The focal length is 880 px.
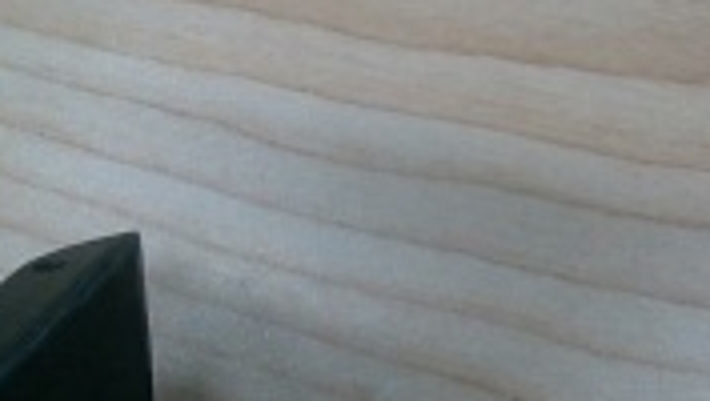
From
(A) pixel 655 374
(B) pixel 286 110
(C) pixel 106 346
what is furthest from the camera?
(B) pixel 286 110

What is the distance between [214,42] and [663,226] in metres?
0.07

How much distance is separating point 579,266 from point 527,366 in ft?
0.05

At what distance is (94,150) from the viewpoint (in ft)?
0.40

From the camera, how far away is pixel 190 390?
103mm

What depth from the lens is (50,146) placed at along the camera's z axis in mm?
123

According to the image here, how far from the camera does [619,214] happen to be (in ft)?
0.37

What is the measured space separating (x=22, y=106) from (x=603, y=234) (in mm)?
82

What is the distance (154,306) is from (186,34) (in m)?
0.04

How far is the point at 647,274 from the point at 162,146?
0.219ft

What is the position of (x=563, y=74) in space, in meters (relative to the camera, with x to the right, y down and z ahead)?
(0.030, -0.018, 0.124)

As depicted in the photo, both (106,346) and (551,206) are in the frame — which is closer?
(106,346)

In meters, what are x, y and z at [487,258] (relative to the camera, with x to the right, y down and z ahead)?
(0.017, 0.007, 0.110)

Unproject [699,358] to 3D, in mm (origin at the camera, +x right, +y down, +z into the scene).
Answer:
(41, 19, 101)

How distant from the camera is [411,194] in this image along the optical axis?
11.5 centimetres

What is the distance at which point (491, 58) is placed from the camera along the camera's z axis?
12.6 cm

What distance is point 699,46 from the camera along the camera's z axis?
0.12 m

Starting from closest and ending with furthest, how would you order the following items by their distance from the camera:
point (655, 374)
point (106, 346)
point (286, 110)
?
point (106, 346) → point (655, 374) → point (286, 110)

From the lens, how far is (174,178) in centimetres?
11.9

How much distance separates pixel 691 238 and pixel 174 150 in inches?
2.74

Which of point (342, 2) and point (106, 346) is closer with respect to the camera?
point (106, 346)

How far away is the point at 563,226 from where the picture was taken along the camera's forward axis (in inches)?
4.38
